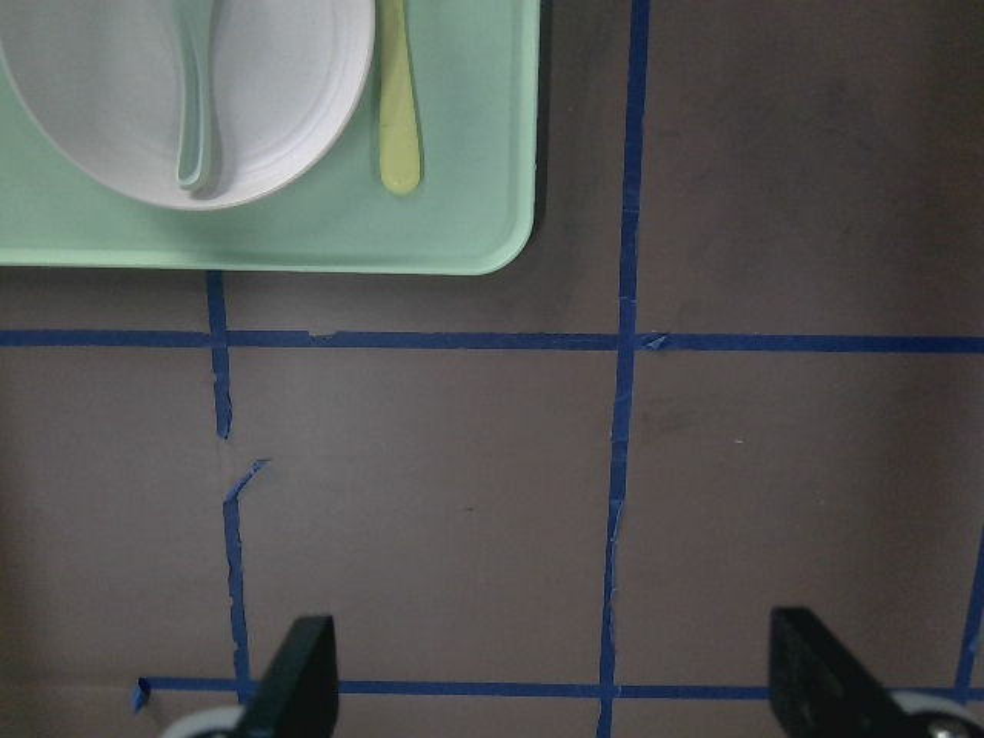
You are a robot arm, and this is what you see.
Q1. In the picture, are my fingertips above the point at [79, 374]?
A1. no

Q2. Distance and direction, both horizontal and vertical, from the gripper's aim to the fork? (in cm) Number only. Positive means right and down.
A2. (-6.8, -18.5)

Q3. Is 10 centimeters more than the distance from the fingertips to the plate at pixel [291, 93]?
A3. no

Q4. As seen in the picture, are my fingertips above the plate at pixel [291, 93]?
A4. no

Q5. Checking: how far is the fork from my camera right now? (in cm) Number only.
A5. 39.1

